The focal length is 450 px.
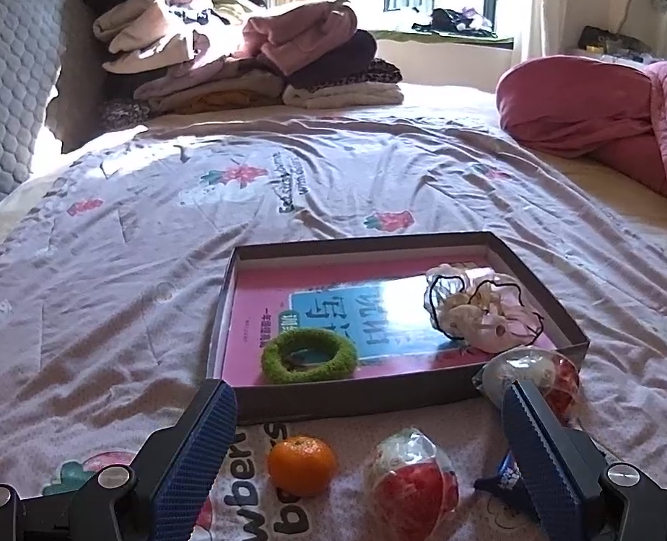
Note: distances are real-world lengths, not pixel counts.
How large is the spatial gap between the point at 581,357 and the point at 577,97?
0.781m

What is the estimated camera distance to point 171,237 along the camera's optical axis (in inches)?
22.10

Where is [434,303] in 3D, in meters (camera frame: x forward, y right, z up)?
(0.355, 0.082, -0.027)

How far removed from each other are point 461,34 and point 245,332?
10.247 feet

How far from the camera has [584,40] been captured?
260.8 centimetres

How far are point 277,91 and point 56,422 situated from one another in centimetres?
124.6

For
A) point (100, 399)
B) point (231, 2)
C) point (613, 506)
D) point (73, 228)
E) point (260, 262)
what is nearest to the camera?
point (613, 506)

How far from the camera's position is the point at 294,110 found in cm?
128.7

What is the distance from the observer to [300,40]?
4.046 feet

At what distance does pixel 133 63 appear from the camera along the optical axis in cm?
117.2

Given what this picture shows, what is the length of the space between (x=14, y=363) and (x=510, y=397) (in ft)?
1.389

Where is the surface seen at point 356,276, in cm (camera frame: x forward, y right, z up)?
(48.2, 2.5, -0.7)

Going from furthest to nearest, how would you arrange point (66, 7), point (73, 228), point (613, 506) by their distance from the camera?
point (66, 7), point (73, 228), point (613, 506)

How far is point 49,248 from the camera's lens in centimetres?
53.0

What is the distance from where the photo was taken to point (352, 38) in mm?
1254

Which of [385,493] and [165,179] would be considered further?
[165,179]

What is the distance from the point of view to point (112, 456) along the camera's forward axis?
268mm

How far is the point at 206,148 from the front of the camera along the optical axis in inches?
33.71

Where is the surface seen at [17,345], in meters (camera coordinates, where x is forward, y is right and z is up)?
(0.360, -0.318, -0.074)

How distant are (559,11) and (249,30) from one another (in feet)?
7.858

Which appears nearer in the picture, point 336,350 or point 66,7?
point 336,350

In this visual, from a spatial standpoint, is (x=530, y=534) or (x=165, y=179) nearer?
(x=530, y=534)

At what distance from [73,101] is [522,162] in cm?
119.6
